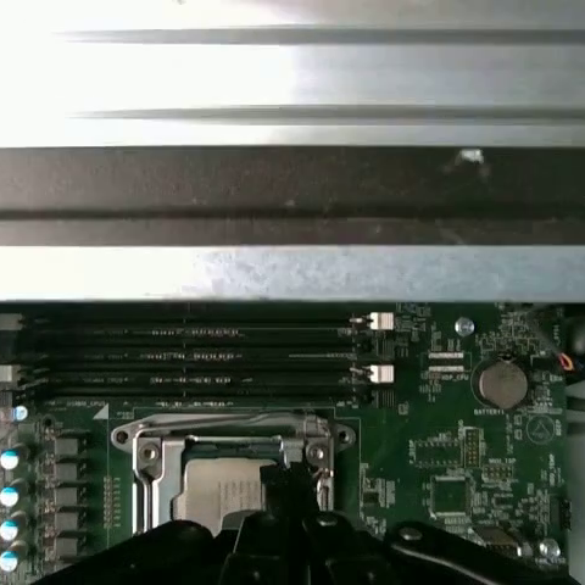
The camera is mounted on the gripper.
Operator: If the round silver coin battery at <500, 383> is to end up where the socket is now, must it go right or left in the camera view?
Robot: Left
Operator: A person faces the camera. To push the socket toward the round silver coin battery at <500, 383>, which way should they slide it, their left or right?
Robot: Left
